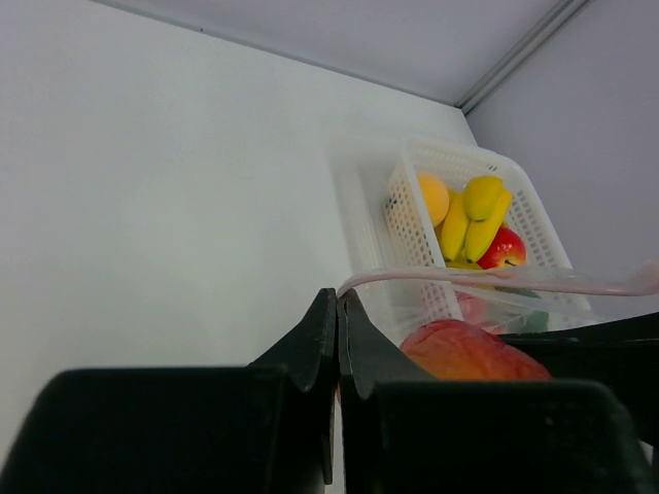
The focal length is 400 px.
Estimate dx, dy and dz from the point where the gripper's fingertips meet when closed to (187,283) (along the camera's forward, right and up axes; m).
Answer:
(0.237, -0.142, -0.015)

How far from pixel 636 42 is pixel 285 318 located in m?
0.684

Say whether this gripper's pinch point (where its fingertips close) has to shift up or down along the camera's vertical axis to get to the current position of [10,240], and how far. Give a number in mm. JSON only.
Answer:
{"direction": "up", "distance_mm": 25}

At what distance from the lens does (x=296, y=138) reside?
555 mm

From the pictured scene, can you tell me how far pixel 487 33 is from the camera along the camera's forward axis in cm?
71.9

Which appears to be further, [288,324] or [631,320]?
[288,324]

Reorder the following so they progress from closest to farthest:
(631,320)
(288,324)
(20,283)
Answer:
(631,320)
(20,283)
(288,324)

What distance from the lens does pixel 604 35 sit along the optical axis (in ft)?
2.155

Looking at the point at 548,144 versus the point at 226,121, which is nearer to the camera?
the point at 226,121

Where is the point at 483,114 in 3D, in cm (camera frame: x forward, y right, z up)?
(85.2, 31.6, 28.3)

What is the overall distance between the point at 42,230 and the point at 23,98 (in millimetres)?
148

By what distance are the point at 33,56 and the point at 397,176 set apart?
1.377 ft

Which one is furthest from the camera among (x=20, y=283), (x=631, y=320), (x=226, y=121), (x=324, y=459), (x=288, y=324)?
(x=226, y=121)

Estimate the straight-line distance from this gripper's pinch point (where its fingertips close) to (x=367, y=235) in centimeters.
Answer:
39.2

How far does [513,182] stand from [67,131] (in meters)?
0.588

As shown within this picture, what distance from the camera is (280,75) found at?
0.604 metres

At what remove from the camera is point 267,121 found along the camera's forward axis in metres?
0.542

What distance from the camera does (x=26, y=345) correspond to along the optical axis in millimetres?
302

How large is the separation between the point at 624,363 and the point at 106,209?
0.406 m

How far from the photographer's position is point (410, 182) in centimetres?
46.5

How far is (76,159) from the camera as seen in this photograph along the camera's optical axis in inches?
15.27

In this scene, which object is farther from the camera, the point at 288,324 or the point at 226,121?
the point at 226,121

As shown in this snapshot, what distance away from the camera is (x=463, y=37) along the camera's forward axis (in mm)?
716

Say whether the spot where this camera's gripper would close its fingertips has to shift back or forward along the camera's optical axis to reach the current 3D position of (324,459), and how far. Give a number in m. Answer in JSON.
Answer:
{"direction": "back", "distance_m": 0.080}

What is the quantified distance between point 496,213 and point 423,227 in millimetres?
134

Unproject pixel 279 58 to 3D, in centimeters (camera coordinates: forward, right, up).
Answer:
(62.3, -8.6, 29.5)

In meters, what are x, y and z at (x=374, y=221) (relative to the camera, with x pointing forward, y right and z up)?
(0.556, 0.054, 0.036)
